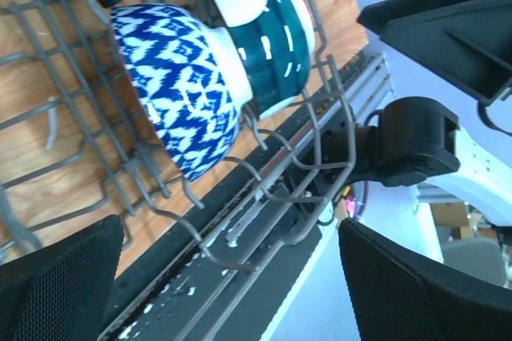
Q: The blue-and-white patterned bowl — how long is it in millimeters? Answer in JSON.
A: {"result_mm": 93}
